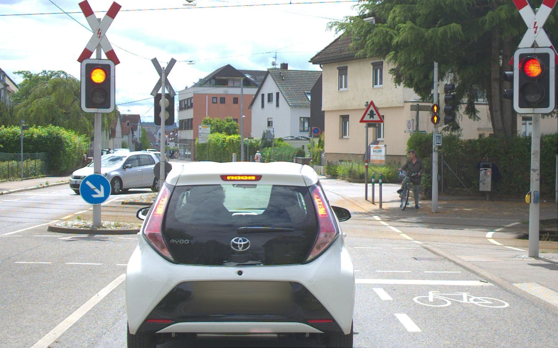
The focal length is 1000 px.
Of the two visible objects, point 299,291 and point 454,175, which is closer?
point 299,291

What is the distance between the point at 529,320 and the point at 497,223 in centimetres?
1541

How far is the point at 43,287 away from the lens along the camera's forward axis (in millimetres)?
11228

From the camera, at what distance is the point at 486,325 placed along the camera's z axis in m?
9.16

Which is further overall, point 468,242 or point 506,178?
point 506,178

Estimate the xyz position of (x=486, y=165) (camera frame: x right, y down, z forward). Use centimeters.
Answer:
(623, -14, 2959)

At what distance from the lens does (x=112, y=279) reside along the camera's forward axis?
12150 millimetres

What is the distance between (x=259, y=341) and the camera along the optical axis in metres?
7.02

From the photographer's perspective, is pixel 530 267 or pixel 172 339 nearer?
pixel 172 339

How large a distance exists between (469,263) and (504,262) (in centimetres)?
71

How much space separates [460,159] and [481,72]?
316cm

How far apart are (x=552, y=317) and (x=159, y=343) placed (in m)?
4.43

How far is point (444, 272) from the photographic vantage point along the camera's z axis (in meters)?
13.9

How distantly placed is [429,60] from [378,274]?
1804 centimetres

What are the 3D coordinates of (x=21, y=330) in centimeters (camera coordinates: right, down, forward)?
(-221, 137, 858)

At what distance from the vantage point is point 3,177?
42313 mm

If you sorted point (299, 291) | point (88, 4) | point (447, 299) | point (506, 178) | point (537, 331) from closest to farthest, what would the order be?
point (299, 291), point (537, 331), point (447, 299), point (88, 4), point (506, 178)

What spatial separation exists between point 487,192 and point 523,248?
11.3 m

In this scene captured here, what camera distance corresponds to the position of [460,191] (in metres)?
30.4

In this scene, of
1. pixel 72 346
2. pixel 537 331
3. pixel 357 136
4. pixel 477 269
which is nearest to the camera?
pixel 72 346

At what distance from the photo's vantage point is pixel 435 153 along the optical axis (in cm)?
3118

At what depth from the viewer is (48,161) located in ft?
181

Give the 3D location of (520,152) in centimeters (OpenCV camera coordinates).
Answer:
(720, -52, 2950)
